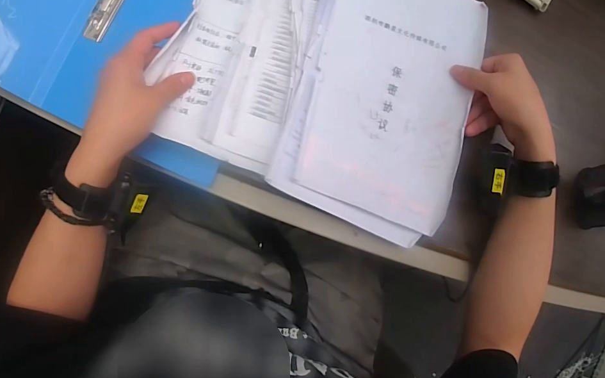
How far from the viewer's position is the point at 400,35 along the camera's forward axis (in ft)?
1.462

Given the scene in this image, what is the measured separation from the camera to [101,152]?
0.318 meters

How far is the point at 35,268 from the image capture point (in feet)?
1.040

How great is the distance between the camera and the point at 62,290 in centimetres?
33.2

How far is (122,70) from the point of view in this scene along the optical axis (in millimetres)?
314

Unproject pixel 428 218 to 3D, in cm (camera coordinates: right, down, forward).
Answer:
(14.2, 3.6, 42.4)

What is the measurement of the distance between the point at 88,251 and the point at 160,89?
17.9 centimetres

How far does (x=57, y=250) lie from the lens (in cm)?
31.9

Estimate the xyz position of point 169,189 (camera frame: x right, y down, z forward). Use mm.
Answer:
(-194, 3, 557)

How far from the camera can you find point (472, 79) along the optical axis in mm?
408

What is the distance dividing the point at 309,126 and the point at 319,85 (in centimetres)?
4.6

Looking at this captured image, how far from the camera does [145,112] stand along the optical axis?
33.8 cm

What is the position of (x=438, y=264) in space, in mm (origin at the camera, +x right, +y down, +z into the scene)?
(165, 92, 447)

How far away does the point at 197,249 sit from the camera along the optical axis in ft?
1.727
